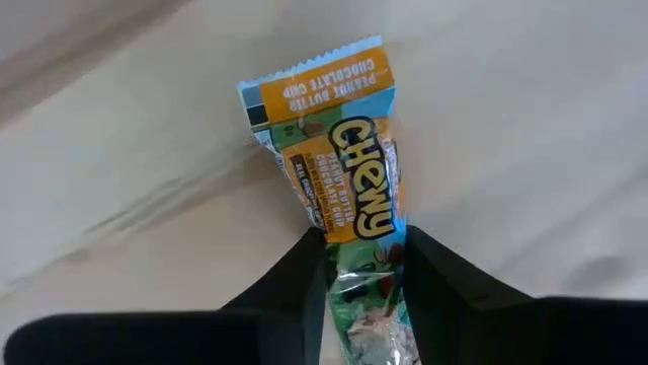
Ranking the spot at (295, 72) and the spot at (224, 272) by distance from the camera, which comes out farther? Of the spot at (295, 72) and the spot at (224, 272), the one sitting further away is the spot at (224, 272).
Estimate how far from the lens the spot at (360, 302) is. The spot at (360, 302) sits 9.8 centimeters from the camera.
Which one is more distant from the lens: the spot at (519, 117) or the granola bar @ (339, 172)? Depth comparison of the spot at (519, 117) and the granola bar @ (339, 172): the farther is the spot at (519, 117).
What's the depth to the spot at (37, 17)? The image puts the spot at (37, 17) at a depth of 8.5 centimeters.
What is the true 3D distance from the spot at (519, 117) to the granola bar @ (339, 172)? The estimated distance from the granola bar @ (339, 172) to the spot at (519, 117) is 6.5 centimeters.
Camera distance of the spot at (506, 128)? The scene depth at the spot at (506, 128) is 10.6 centimeters.
The spot at (160, 183) is how far from the camera? From where the picture was taken, the spot at (160, 183) is about 9.8 centimeters away.
